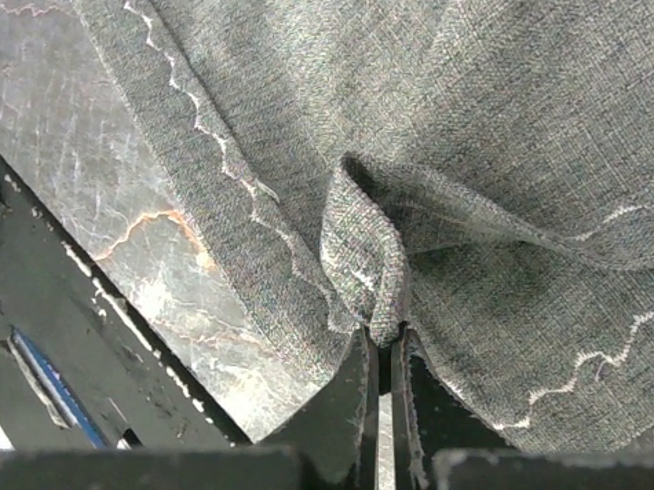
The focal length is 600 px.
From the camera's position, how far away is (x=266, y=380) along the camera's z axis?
0.728ft

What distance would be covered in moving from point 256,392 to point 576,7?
0.166 metres

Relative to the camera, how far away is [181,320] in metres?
0.254

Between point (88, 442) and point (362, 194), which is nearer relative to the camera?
point (362, 194)

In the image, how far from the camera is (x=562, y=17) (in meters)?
0.152

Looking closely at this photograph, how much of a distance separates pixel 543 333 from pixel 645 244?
36 millimetres

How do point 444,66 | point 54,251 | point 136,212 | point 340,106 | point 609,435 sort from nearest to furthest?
1. point 609,435
2. point 444,66
3. point 340,106
4. point 136,212
5. point 54,251

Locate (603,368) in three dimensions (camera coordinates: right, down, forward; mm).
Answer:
(72, 32, 146)

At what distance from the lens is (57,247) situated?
0.315 m

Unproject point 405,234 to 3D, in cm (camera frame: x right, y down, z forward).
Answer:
(2.4, -0.3, 17.4)

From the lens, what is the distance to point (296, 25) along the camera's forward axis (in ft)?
0.718

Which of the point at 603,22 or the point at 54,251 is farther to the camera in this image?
the point at 54,251

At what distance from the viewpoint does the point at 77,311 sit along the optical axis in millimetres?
302

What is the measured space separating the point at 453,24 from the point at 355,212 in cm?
6.4

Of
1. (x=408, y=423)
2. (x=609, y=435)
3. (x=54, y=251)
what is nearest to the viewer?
(x=408, y=423)

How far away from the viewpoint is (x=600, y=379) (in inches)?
5.76

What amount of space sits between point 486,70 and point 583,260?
5.9 centimetres

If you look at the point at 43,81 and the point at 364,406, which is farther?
the point at 43,81

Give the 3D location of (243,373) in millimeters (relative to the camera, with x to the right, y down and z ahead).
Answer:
(-31, 49, 230)

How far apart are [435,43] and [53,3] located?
237 millimetres

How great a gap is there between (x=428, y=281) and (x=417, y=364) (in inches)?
2.73

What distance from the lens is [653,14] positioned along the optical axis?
13.9cm

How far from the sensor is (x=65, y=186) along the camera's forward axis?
314 millimetres
